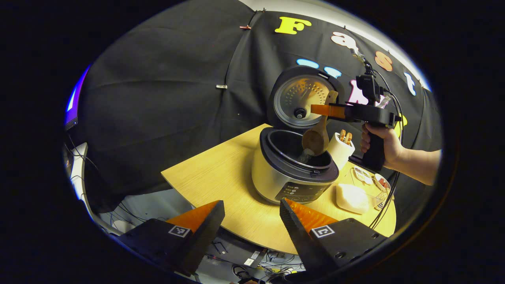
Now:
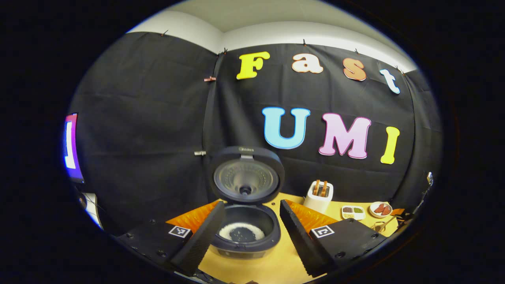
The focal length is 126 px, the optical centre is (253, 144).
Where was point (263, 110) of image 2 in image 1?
[298, 60]
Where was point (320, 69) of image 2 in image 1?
[356, 48]
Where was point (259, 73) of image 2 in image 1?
[298, 32]
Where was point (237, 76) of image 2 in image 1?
[276, 30]
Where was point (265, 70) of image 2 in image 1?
[305, 33]
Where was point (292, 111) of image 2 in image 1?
[326, 68]
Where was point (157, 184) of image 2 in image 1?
[169, 117]
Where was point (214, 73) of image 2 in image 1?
[250, 23]
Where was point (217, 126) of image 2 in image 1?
[245, 66]
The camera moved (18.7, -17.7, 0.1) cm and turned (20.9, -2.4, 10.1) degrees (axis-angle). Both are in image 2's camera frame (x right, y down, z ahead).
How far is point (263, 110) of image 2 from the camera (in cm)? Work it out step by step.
In image 1: (298, 60)
Lens distortion: too large to triangulate
Depth: about 88.1 cm
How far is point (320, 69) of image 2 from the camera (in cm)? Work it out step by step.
In image 1: (356, 48)
Lens distortion: too large to triangulate
Depth: about 64.1 cm
